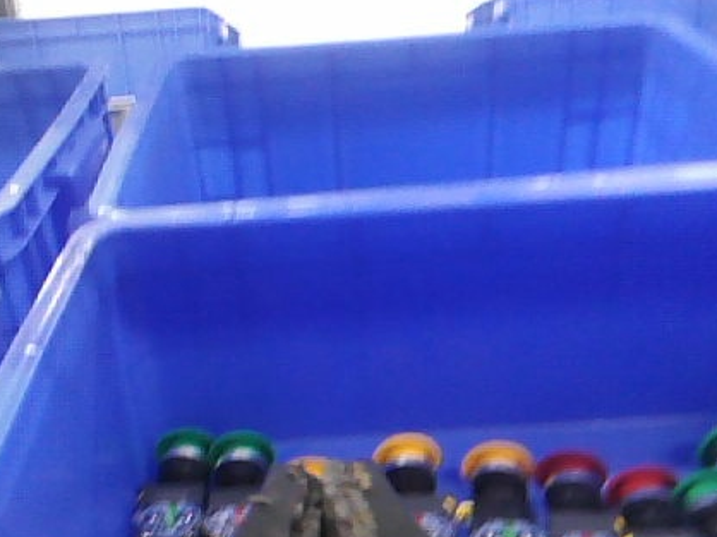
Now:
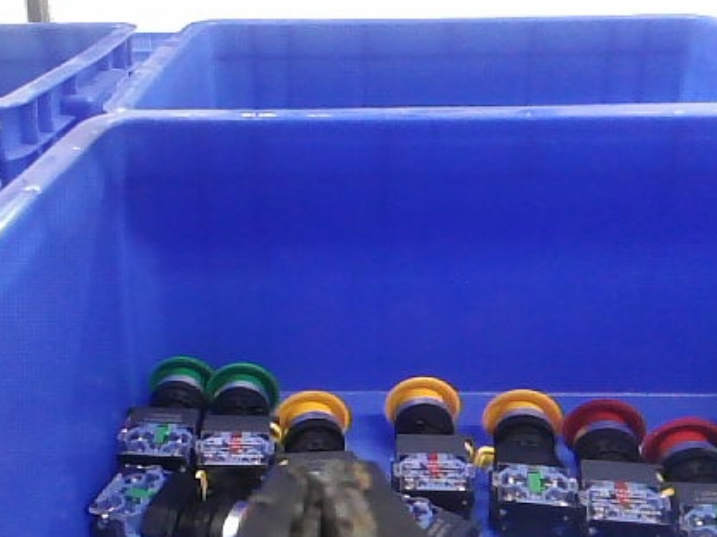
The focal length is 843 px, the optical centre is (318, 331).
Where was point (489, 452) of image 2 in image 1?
[469, 505]
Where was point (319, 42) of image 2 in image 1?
[287, 68]
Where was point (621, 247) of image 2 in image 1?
[580, 304]
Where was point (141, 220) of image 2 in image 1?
[135, 313]
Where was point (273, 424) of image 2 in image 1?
hidden
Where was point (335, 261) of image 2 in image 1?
[317, 333]
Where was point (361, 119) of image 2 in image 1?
[332, 211]
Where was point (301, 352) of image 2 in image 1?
[292, 412]
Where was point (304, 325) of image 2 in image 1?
[293, 389]
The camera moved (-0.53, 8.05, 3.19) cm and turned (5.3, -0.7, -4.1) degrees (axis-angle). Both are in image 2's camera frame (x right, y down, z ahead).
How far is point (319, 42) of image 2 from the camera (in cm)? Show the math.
In image 1: (287, 68)
Lens distortion: small
Corrected for the turn = (287, 68) rotated by (-5.3, 0.7, 4.1) degrees = (314, 150)
Parallax in y = 150 − 42 = 108 px
Pixels from centre = 150 − 331 = -181 px
Depth = (focal length × move down − pixels from centre × move ahead) ÷ parallax = (843 × 8.05 − (-181) × 3.19) ÷ 108 = (6786.15 − (-577.39)) ÷ 108 = 7363.54 ÷ 108 = 68.2 cm
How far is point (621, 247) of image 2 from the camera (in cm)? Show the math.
In image 1: (580, 304)
Lens distortion: small
Corrected for the turn = (580, 304) rotated by (-5.3, 0.7, 4.1) degrees = (590, 401)
Parallax in y = 401 − 247 = 154 px
Pixels from centre = 401 − 331 = 70 px
Depth = (focal length × move down − pixels from centre × move ahead) ÷ parallax = (843 × 8.05 − 70 × 3.19) ÷ 154 = (6786.15 − 223.3) ÷ 154 = 6562.85 ÷ 154 = 42.6 cm
